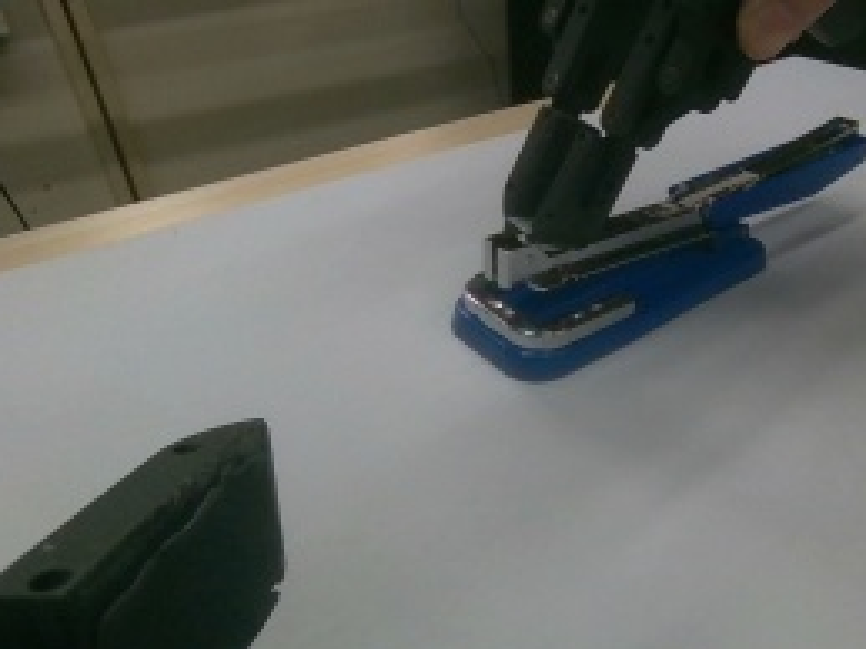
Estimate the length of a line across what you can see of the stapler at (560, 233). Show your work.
Actual span ≈ 13.1 cm
Edges: (462, 339), (734, 48)
Span in the image = √((734 − 462)² + (339 − 48)²) = 398 px
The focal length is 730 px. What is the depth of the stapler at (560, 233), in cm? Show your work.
Depth = focal length × actual span ÷ span in the image = 730 × 13.1 ÷ 398 = 24.0 cm
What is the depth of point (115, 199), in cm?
131.8
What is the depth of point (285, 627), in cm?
17.6
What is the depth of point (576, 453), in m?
0.224
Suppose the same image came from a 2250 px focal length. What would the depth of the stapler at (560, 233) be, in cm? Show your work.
Depth = focal length × actual span ÷ span in the image = 2250 × 13.1 ÷ 398 = 74.1 cm
